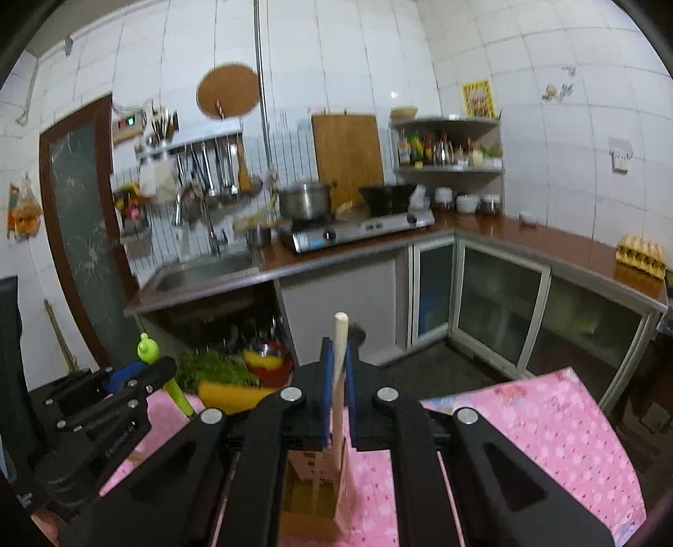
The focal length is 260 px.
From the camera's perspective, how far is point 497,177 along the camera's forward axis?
4.446ft

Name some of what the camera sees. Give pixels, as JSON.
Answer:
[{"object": "bare cloth", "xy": [547, 420]}, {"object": "wooden stick handle", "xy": [340, 361]}, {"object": "holder", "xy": [316, 483]}]

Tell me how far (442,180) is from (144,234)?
1.88 meters

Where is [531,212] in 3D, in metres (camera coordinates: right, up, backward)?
(1.178, 0.387, -1.212)

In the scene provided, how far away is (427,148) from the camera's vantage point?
1410mm

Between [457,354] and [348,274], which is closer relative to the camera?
[348,274]

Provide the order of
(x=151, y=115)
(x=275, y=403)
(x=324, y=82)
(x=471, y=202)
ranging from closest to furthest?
(x=275, y=403), (x=151, y=115), (x=324, y=82), (x=471, y=202)

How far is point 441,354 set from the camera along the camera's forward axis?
139.9cm

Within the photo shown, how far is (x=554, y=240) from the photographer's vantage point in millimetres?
892

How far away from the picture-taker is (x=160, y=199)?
3.331ft

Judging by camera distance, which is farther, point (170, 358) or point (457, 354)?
point (457, 354)

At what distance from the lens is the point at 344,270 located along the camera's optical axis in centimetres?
108.7

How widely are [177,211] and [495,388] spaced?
1183 mm

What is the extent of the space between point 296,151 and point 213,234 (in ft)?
2.12

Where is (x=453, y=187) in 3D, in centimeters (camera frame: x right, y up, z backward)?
(84.0, 64.4, -166.4)

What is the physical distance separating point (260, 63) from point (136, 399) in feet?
5.31

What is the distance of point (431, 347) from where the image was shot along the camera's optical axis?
147.4 cm

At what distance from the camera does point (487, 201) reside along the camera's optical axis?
139.3 cm
